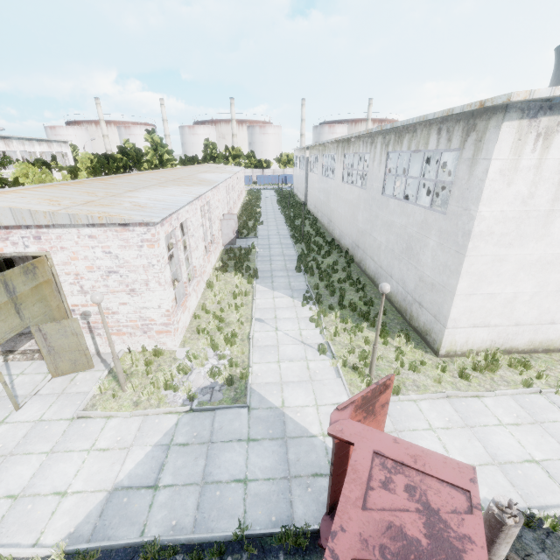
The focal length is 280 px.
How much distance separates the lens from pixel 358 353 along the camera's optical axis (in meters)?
10.2

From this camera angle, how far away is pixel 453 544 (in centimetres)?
288

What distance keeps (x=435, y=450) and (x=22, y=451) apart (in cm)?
1048

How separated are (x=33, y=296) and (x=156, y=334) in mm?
3834

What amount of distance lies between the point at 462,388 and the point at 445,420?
1.63m

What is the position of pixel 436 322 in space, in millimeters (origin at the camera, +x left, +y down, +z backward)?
(-5744, 1561, -10297)

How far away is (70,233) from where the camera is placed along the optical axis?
29.1 feet

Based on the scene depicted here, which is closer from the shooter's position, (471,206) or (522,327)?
(471,206)

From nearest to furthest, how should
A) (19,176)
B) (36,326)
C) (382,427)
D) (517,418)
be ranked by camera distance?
1. (382,427)
2. (517,418)
3. (36,326)
4. (19,176)

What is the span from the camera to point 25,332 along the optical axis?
38.8ft

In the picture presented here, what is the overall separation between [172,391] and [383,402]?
6.57 meters

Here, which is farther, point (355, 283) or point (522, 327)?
point (355, 283)

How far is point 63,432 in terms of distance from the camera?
7621 mm

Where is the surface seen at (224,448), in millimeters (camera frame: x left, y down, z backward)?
(1422, 4310, -7164)

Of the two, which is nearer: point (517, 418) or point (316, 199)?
point (517, 418)

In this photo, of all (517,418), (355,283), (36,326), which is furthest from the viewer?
(355,283)

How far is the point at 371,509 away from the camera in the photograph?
3.20m

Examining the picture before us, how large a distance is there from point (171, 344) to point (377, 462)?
8931mm

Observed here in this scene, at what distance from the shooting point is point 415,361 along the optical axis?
952cm

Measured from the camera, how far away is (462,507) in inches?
126

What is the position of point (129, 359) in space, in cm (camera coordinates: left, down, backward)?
(541, 286, -1010)

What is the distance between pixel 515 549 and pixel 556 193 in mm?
8778

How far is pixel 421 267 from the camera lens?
439 inches
